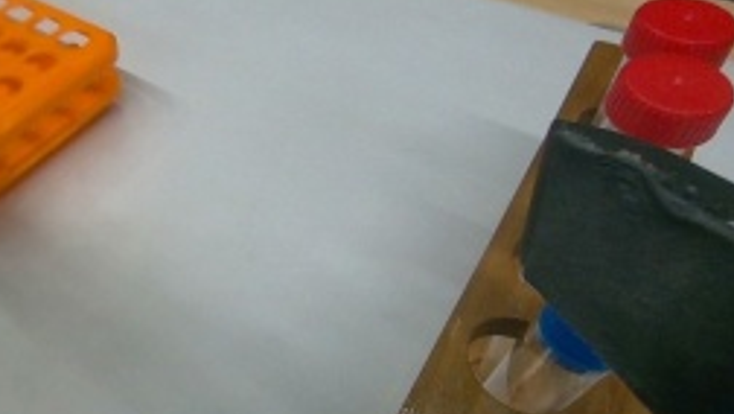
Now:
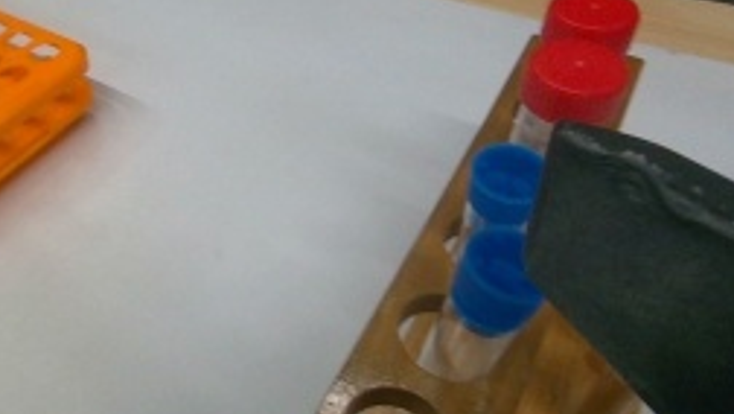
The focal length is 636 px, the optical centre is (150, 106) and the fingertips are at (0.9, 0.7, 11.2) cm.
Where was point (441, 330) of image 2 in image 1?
[516, 360]
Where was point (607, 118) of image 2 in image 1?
[703, 139]
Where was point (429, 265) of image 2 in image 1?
[496, 286]
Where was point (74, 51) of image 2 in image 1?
[103, 39]
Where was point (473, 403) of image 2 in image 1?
out of view
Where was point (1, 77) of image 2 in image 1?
[28, 64]
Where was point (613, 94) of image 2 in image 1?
[715, 115]
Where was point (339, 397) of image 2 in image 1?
out of view
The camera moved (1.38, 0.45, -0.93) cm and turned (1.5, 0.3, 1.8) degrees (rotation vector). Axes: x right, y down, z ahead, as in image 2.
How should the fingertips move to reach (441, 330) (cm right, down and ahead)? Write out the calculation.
In image 1: (516, 360)
Lens distortion: small
Without the rotation = (516, 360) rotated by (-1.5, -0.3, -1.8) degrees = (524, 367)
Parallax in x = 524 − 441 = 83 px
Pixels from centre = 524 − 150 = 374 px
Depth = (focal length × move right − pixels from centre × move ahead) / parallax = (636 × 1.38 − 374 × (-0.93)) / 83 = (877.68 − (-347.82)) / 83 = 1225.5 / 83 = 14.8 cm
Right of the camera = (x − centre x) × depth / focal length = (441 − 150) × 14.8 / 636 = 6.8 cm
Down from the camera = (y − centre y) × depth / focal length = (330 − 106) × 14.8 / 636 = 5.2 cm
From the fingertips = (right, down, depth) − fingertips = (6.8, 5.2, 14.8) − (0.9, 0.7, 11.2) = (5.9, 4.5, 3.6) cm
Between the fingers? no
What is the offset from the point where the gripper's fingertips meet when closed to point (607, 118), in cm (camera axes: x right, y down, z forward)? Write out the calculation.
In image 1: (703, 139)
Lens distortion: small
Without the rotation = (703, 139) rotated by (-1.5, -0.3, -1.8) degrees = (699, 138)
Parallax in x = 699 − 607 = 92 px
Pixels from centre = 699 − 150 = 549 px
Depth = (focal length × move right − pixels from centre × move ahead) / parallax = (636 × 1.38 − 549 × (-0.93)) / 92 = (877.68 − (-510.57)) / 92 = 1388.25 / 92 = 15.1 cm
Right of the camera ≈ 11.0 cm
Down from the camera ≈ 0.3 cm
From the fingertips = (right, down, depth) − fingertips = (11.0, 0.3, 15.1) − (0.9, 0.7, 11.2) = (10.1, -0.4, 3.9) cm
Between the fingers? no
